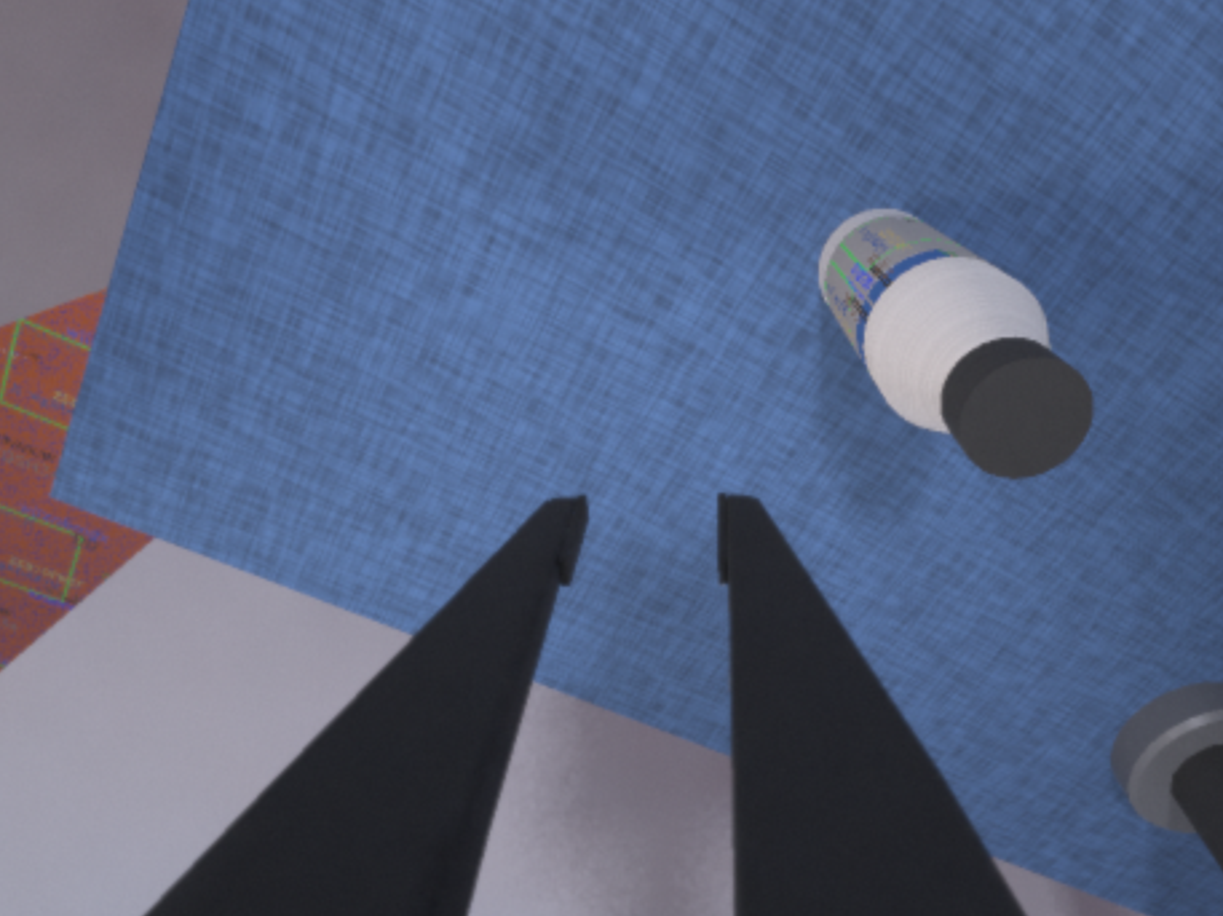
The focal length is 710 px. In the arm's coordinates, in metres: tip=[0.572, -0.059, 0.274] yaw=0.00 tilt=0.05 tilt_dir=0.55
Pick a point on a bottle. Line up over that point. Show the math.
Bottle: at (954, 344)
Going straight down, the gripper lands at: (675, 234)
Gap right in the picture ≈ 0.069 m
Gap up in the picture ≈ -0.004 m
Picture right, in the arm's axes = (cos(yaw), sin(yaw)) = (cos(0.00), sin(0.00)) = (1.000, 0.000)
Picture up, in the arm's axes = (-sin(yaw), cos(yaw)) = (0.000, 1.000)
Move = gap right × picture right + gap up × picture up = 0.069 × (1.000, 0.000) + (-0.004) × (0.000, 1.000) = (0.069, -0.004) m
Target = tip + move = (0.572, -0.059) + (0.069, -0.004) = (0.641, -0.063) m
Length of the move = √(0.069² + (-0.004)²) = 0.069 m
Lined up already (within 0.02 m)? 0.069 ≥ 0.02, so no
